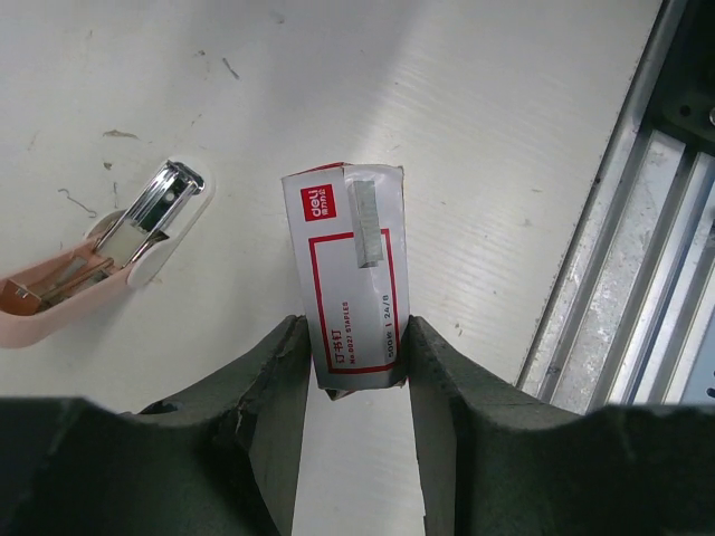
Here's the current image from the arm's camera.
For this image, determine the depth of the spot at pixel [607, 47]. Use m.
0.237 meters
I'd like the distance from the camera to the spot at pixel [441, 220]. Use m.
0.226 meters
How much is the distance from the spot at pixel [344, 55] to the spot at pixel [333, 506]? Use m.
0.229 meters
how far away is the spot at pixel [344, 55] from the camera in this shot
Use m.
0.223 meters
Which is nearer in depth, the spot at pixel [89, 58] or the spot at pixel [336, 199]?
the spot at pixel [336, 199]
